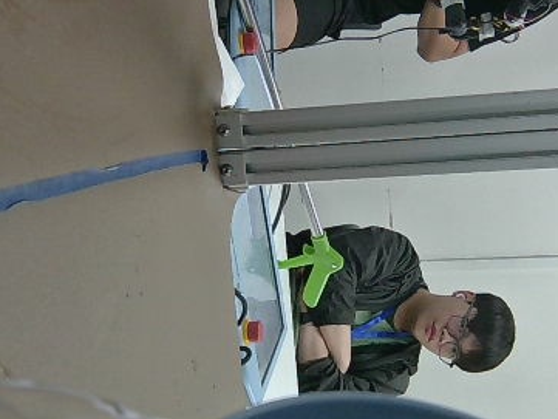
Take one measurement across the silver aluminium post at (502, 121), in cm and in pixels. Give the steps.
True size ≈ 5.8 cm
Edges: (501, 94), (506, 169)
Size in the image = √((506 - 501)² + (169 - 94)²) = 75 px
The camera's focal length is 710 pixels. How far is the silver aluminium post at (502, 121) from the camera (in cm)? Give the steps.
Depth = focal length × true size / size in the image = 710 × 5.8 / 75 = 54.9 cm
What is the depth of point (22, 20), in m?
0.331
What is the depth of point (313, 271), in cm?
123.8
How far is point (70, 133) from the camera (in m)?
0.370
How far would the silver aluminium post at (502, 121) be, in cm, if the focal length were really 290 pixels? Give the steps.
Depth = focal length × true size / size in the image = 290 × 5.8 / 75 = 22.4 cm
